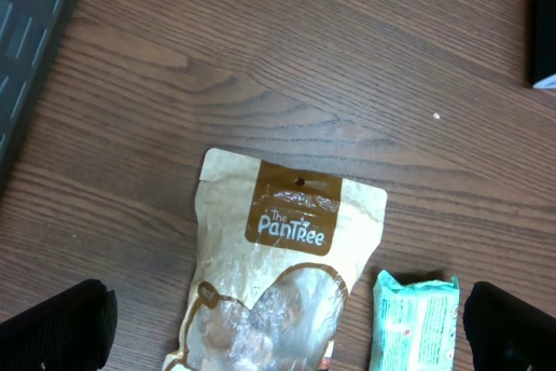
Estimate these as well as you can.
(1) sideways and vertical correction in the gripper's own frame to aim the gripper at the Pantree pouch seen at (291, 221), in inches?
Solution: Right: 0.4 inches, down: 3.0 inches.
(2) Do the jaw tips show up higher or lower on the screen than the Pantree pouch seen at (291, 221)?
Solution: Lower.
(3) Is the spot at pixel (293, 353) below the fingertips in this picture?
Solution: Yes.
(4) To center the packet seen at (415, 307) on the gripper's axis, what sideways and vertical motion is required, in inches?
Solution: Right: 4.5 inches, down: 6.0 inches.
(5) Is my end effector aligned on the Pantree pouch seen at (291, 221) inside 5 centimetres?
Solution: No.
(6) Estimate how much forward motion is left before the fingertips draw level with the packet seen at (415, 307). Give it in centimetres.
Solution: Around 14.2 centimetres.
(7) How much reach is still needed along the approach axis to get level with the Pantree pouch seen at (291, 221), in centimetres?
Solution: Around 15.7 centimetres.
